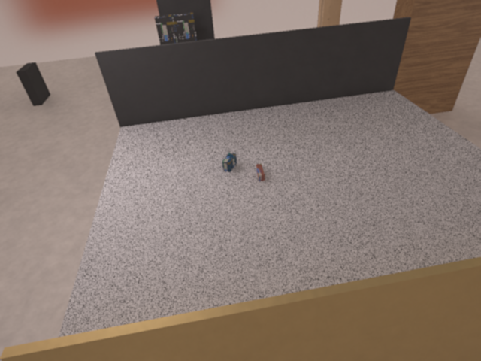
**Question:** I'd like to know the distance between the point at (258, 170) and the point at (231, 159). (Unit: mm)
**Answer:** 117

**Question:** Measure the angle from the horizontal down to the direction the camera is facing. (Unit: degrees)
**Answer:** 38

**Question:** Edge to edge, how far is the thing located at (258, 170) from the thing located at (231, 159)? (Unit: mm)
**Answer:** 89

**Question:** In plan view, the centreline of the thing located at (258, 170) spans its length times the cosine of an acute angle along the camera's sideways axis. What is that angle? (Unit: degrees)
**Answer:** 84

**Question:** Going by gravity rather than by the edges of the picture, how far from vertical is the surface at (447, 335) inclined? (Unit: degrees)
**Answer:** 0

